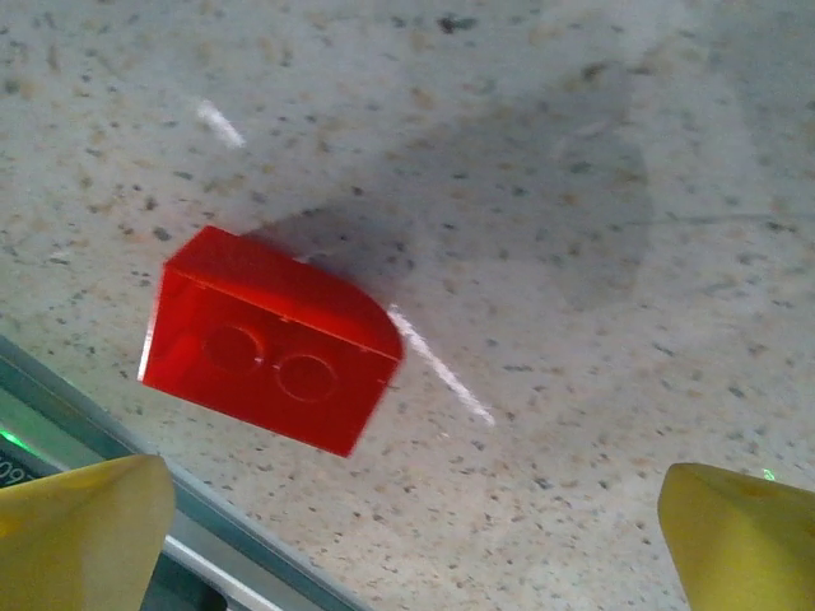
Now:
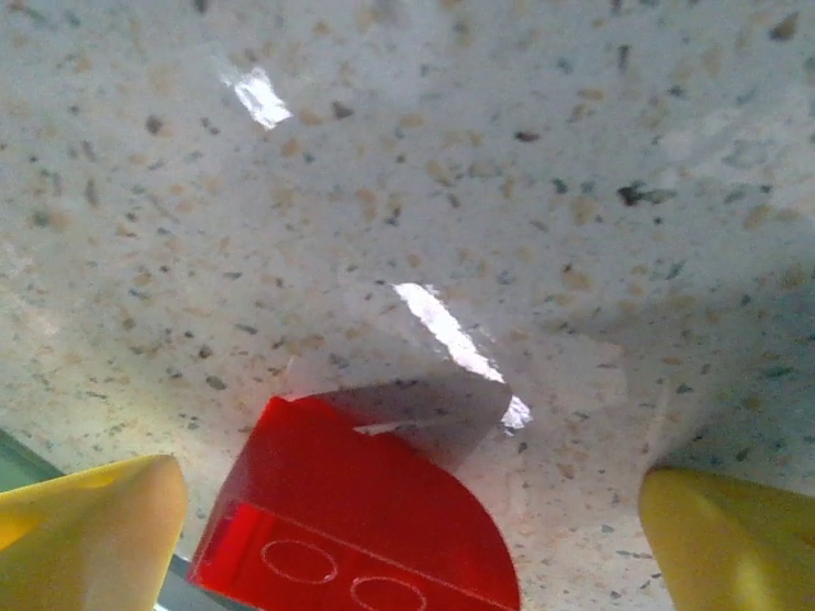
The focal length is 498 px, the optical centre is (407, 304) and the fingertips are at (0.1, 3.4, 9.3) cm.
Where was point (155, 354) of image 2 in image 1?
[110, 211]
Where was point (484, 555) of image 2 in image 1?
[376, 325]
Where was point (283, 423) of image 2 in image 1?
[214, 237]
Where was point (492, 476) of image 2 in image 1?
[392, 298]
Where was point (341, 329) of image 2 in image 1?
[258, 165]
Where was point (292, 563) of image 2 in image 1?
[227, 353]
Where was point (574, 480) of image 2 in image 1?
[457, 295]
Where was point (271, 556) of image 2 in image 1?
[211, 348]
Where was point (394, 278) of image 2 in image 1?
[292, 113]
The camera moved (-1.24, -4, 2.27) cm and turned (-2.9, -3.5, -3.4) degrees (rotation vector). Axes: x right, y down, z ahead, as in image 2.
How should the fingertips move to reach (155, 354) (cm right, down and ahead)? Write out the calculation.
Match in image 1: (110, 211)
Lens distortion: small
With the camera's turn undone = (110, 211) rotated by (2.9, 3.5, 3.4) degrees = (153, 172)
Disparity in y = 172 − 354 = -182 px
Pixels from centre = 172 − 304 = -132 px
Depth = (focal length × move down − pixels from centre × move ahead) / disparity = (498 × (-4) − (-132) × 2.27) / (-182) = (-1992 − (-299.64)) / (-182) = -1692.36 / (-182) = 9.3 cm
Right of the camera = (x − centre x) × depth / focal length = (155 − 407) × 9.3 / 498 = -4.7 cm
Down from the camera = (y − centre y) × depth / focal length = (354 − 304) × 9.3 / 498 = 0.9 cm
Offset = (right, down, depth) − fingertips = (-4.7, 0.9, 9.3) − (0.1, 3.4, 9.3) = (-4.8, -2.5, 0.0) cm
If I closed now, would that point be between the fingertips? no
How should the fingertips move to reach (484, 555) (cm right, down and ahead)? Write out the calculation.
Match in image 1: (376, 325)
Lens distortion: small
With the camera's turn undone = (376, 325) rotated by (2.9, 3.5, 3.4) degrees = (406, 299)
Disparity in y = 299 − 555 = -256 px
Pixels from centre = 299 − 304 = -5 px
Depth = (focal length × move down − pixels from centre × move ahead) / disparity = (498 × (-4) − (-5) × 2.27) / (-256) = (-1992 − (-11.35)) / (-256) = -1980.65 / (-256) = 7.7 cm
Right of the camera = (x − centre x) × depth / focal length = (484 − 407) × 7.7 / 498 = 1.2 cm
Down from the camera = (y − centre y) × depth / focal length = (555 − 304) × 7.7 / 498 = 3.9 cm
Offset = (right, down, depth) − fingertips = (1.2, 3.9, 7.7) − (0.1, 3.4, 9.3) = (1.1, 0.5, -1.6) cm
If I closed now, would that point be between the fingertips? yes
